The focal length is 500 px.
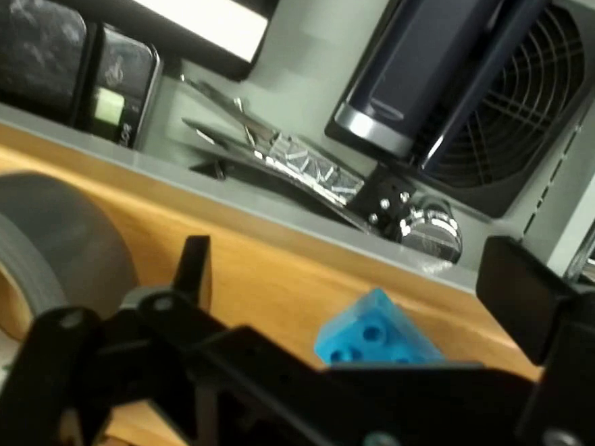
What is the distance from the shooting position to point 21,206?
7.19 inches

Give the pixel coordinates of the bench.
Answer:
[269, 294]

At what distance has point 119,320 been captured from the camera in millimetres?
113

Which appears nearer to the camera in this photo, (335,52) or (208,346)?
(208,346)

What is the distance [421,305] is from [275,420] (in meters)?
0.141

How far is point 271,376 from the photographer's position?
8.3 centimetres

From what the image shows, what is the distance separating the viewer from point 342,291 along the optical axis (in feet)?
0.695

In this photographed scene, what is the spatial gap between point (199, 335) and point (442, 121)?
0.258 m

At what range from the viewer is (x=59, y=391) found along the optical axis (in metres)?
0.082

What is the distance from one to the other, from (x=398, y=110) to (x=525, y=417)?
23.7 centimetres

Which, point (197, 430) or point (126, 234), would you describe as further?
point (126, 234)

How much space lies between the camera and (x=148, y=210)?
0.706ft

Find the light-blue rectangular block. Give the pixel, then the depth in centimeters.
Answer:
(376, 334), 19.6 centimeters

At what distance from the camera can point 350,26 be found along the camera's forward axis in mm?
336

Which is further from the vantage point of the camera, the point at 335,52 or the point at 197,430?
the point at 335,52

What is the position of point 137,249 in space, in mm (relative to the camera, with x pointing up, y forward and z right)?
(-12, 222, -73)

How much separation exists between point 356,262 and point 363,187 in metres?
0.130

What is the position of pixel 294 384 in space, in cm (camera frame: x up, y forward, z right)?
(-2.7, 8.1, -0.1)

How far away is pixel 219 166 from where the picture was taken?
36.8 centimetres
